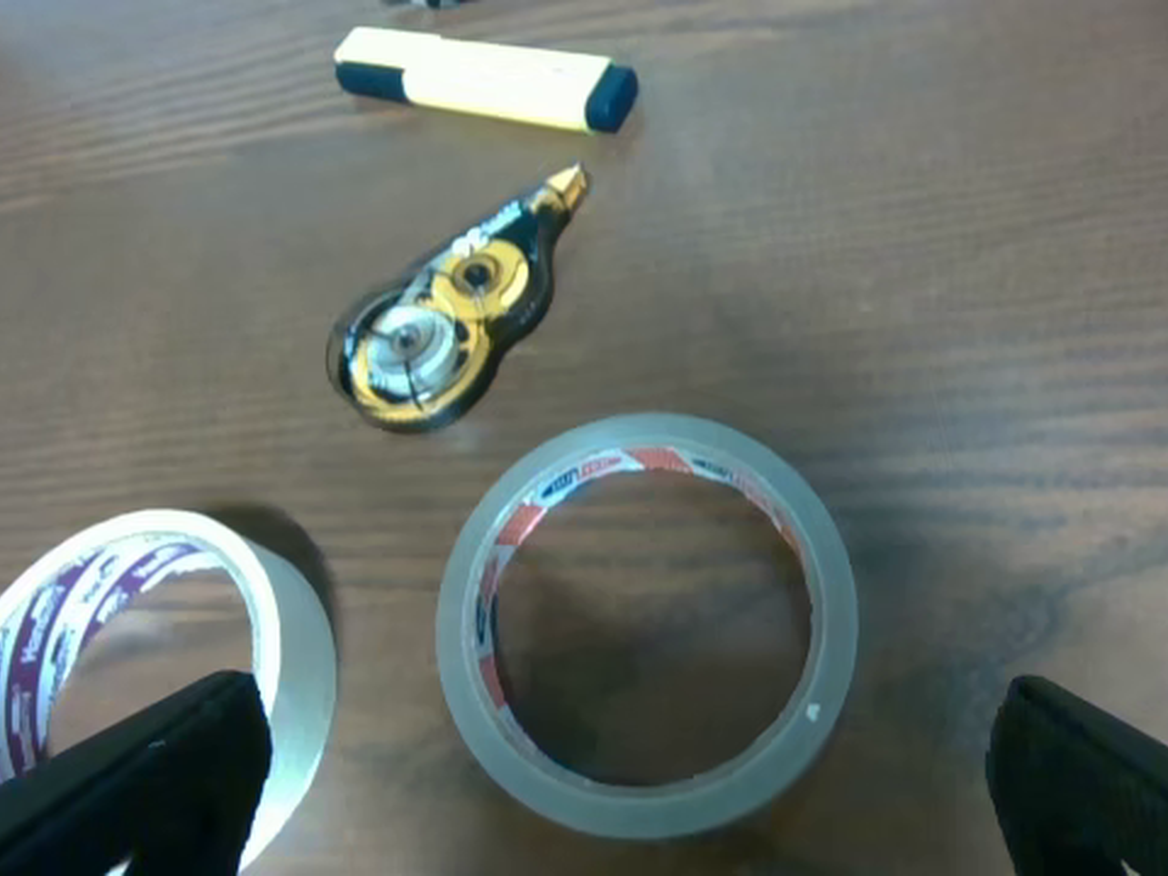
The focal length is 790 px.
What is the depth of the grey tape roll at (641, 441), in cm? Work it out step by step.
True span ≈ 9.3 cm
Opposite edges: (436, 626), (855, 626)
Span in pixels = 855 − 436 = 419 px
Distance from the camera = focal length × true span ÷ span in pixels = 790 × 9.3 ÷ 419 = 17.5 cm
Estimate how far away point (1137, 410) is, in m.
0.181
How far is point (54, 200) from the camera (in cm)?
31.4
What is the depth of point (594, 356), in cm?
22.2
